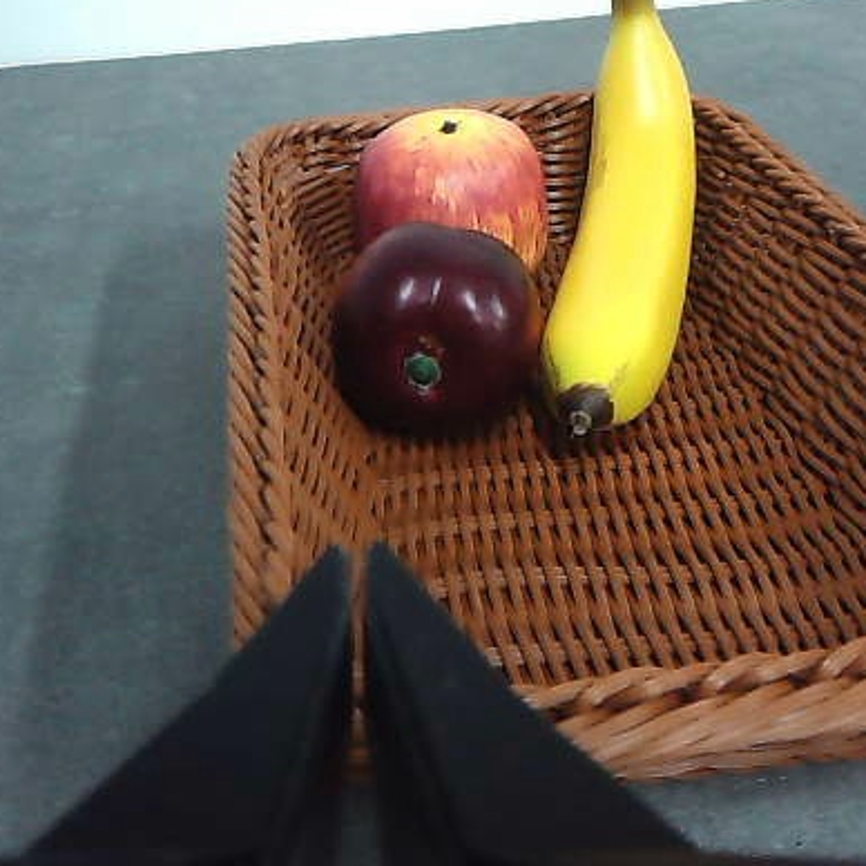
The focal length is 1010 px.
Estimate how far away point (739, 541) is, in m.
0.276
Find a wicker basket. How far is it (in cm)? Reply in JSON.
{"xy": [791, 565], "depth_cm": 26.8}
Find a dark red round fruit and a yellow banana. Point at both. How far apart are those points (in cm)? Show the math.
Dark red round fruit: pixel (438, 320), depth ≈ 28.8 cm
Yellow banana: pixel (612, 329), depth ≈ 29.6 cm
Difference in the image plane ≈ 5.2 cm
Depth difference = 29.6 − 28.8 = 0.8 cm
Total distance = √(difference in the image plane² + depth difference²) = √(5.2² + 0.8²) = 5.3 cm
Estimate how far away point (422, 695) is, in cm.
8.6
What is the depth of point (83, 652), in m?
0.267
